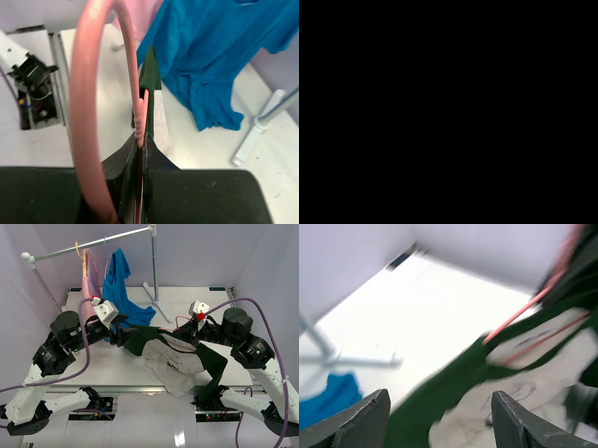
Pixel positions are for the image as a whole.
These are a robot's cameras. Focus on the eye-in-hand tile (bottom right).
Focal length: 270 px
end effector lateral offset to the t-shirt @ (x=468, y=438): Right: 4.5 centimetres
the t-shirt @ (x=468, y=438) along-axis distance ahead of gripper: 16.0 centimetres
